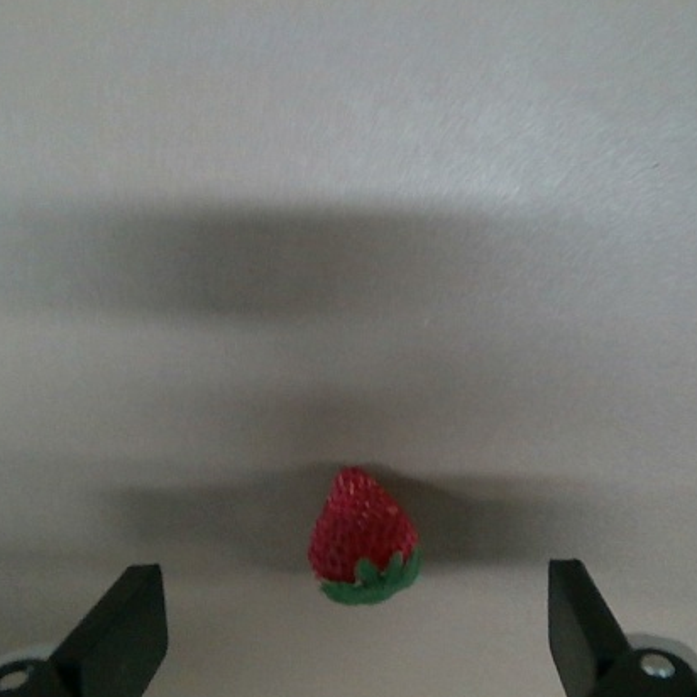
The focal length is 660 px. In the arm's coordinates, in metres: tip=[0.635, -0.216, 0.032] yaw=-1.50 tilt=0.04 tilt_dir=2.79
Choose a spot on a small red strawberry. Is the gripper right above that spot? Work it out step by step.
Small red strawberry: pixel (361, 554)
Going straight down, the gripper lands at: (362, 554)
Error right in the picture ≈ 0.000 m
Error up in the picture ≈ 0.000 m
Picture right, in the arm's axes = (cos(yaw), sin(yaw)) = (cos(-1.50), sin(-1.50)) = (0.071, -0.997)
Picture up, in the arm's axes = (-sin(yaw), cos(yaw)) = (0.997, 0.071)
Move = error right * picture right + error up * picture up = 0.000 * (0.071, -0.997) + 0.000 * (0.997, 0.071) = (0.000, 0.000) m
Goal = tip + move = (0.635, -0.216) + (0.000, 0.000) = (0.635, -0.216) m
Distance to move = sqrt(0.000^2 + 0.000^2) = 0.000 m
Lined up (within 0.02 m)? 0.000 < 0.02, so yes
